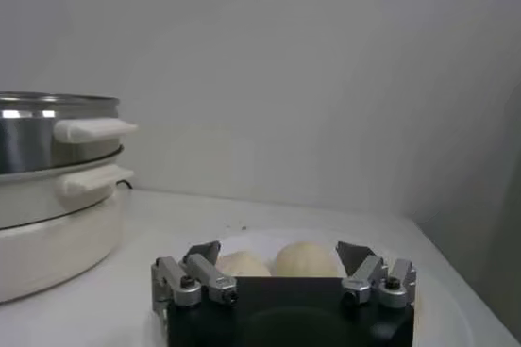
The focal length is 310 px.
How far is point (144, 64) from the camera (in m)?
0.69
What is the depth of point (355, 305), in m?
0.15
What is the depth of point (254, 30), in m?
0.62
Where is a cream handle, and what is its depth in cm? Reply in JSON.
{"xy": [74, 130], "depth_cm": 30.7}
